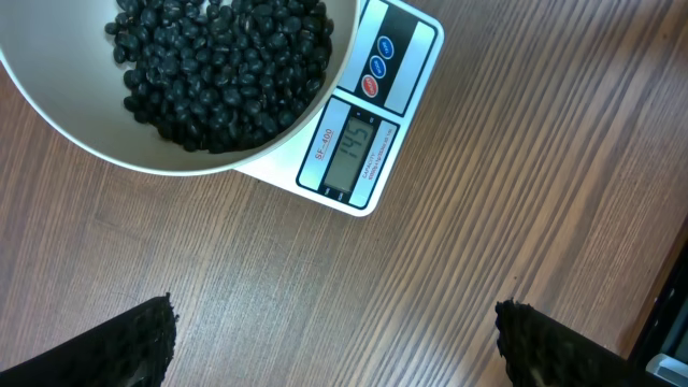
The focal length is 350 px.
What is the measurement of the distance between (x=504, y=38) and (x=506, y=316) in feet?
0.792

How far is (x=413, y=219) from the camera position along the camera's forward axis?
0.278m

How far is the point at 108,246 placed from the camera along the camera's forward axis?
26.6 cm

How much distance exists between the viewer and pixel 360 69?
0.243m

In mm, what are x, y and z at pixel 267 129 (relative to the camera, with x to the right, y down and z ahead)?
(-44, -37, 197)

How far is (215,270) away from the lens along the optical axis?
27.3 centimetres

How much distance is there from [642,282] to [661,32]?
8.00 inches

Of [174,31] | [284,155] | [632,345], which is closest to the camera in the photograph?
[174,31]

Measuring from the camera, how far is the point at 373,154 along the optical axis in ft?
0.835

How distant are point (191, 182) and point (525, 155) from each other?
0.261 meters

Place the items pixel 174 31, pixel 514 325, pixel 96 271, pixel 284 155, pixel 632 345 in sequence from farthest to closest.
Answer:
pixel 632 345 > pixel 96 271 > pixel 284 155 > pixel 174 31 > pixel 514 325

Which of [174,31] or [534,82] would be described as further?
[534,82]

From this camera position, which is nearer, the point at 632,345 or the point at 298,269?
the point at 298,269

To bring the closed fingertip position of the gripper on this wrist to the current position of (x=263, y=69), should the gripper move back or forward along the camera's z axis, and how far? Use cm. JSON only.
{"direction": "forward", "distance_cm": 10.9}

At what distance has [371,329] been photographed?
28.6 centimetres

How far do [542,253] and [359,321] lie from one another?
0.529 feet

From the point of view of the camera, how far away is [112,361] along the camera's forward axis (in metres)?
0.072

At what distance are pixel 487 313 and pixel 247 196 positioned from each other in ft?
0.716

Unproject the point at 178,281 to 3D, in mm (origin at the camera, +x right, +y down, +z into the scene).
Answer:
(-130, 67, 272)

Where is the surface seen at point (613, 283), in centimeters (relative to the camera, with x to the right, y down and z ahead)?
(22.9, 7.5, 29.4)

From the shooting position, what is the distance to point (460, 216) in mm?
280

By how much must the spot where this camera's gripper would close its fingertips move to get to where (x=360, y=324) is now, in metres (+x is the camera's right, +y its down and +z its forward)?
(0.014, 0.072, 0.190)

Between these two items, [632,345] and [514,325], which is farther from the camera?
[632,345]

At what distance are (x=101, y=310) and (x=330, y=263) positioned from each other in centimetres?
18.4

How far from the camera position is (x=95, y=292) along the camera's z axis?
270 mm

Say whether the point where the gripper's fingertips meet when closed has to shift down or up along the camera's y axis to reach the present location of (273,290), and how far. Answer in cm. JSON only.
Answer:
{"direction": "down", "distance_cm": 4.2}

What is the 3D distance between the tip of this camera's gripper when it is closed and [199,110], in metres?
0.157
